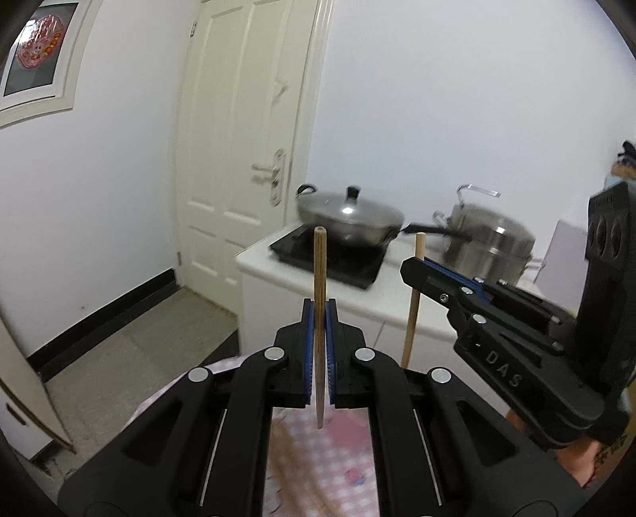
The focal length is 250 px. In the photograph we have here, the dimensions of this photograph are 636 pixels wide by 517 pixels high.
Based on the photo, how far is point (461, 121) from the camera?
0.69 meters

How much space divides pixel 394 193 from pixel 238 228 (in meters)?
0.79

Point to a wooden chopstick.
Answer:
(318, 274)

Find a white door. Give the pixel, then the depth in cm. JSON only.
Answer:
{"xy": [238, 158], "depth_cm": 108.4}

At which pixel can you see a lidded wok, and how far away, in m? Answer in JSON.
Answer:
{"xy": [350, 216], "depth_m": 0.611}

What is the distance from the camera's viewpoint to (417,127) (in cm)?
76.3

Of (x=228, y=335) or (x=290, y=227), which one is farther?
(x=228, y=335)

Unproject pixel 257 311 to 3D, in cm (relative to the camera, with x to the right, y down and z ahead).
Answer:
(-17.0, 17.9, 64.1)

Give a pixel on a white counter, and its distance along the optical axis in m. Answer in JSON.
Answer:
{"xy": [357, 294], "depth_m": 0.558}

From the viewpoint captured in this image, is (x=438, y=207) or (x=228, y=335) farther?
(x=228, y=335)

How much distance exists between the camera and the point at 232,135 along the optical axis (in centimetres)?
105.0

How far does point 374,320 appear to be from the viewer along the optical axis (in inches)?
20.26

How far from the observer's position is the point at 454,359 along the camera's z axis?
0.47 m

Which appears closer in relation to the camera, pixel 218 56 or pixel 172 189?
pixel 218 56

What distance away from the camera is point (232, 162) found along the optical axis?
1.10m

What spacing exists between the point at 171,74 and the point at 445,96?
1481 mm

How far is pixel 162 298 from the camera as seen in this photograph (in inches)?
56.36

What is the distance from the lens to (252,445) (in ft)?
0.14

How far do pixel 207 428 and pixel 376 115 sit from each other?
3.127 feet

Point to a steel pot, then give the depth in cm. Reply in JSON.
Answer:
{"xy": [489, 242], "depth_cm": 50.7}

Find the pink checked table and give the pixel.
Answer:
[318,469]

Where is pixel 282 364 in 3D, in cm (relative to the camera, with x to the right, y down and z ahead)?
(-1.3, 4.0, 7.6)

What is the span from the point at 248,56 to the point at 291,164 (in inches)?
23.94
